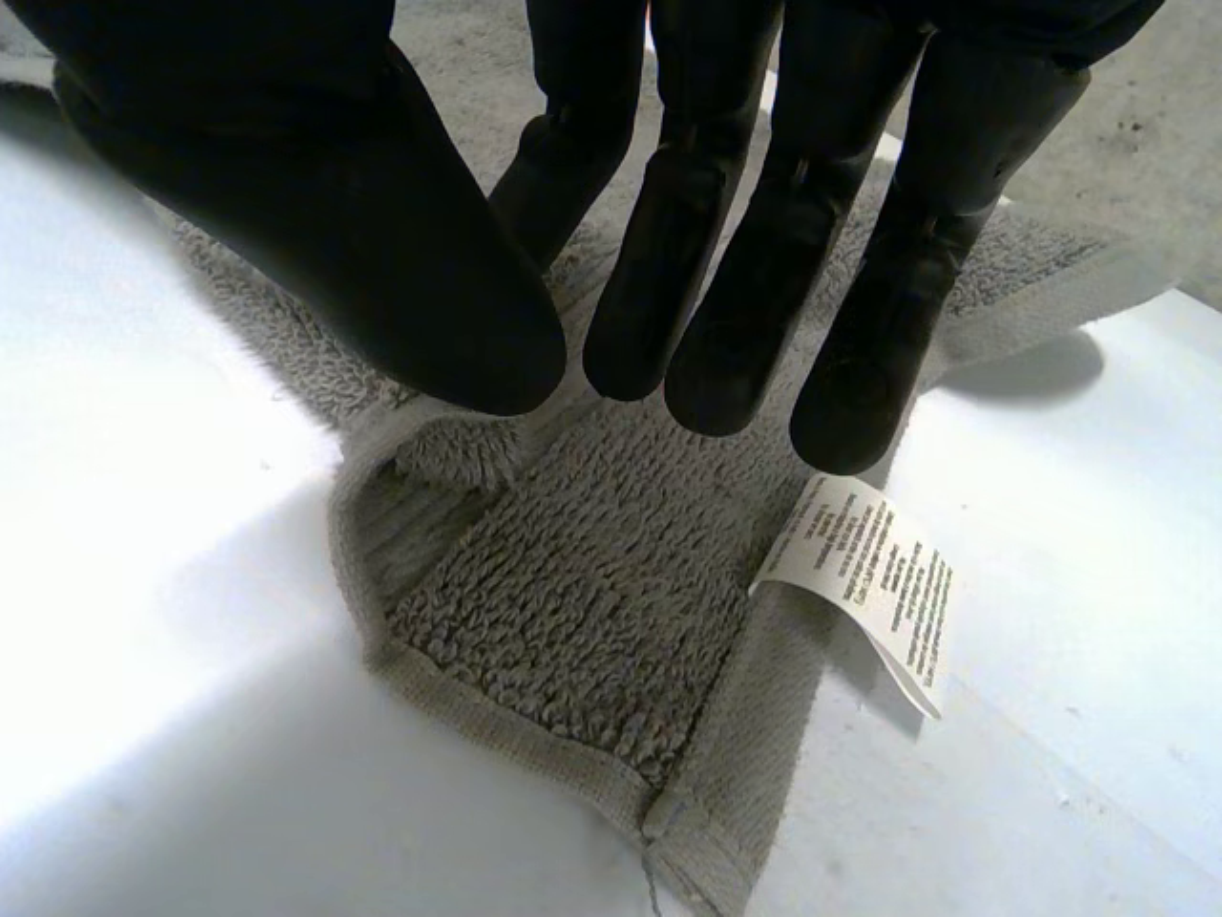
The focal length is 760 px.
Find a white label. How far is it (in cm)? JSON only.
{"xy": [869, 583], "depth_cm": 14.6}
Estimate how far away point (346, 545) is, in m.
0.124
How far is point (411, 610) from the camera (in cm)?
11.8
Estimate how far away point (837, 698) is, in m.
0.138
